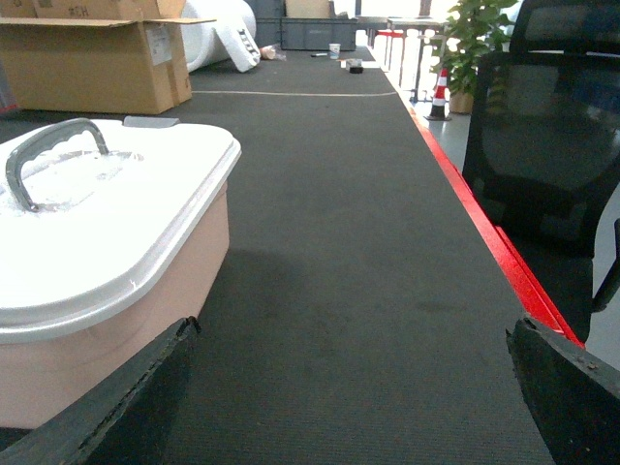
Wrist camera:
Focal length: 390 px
the box at [108, 319] forward offset from the jaw tips along the gripper's pointing direction (cm)	9
left or right from the fingertips to the box at [108, 319]	left
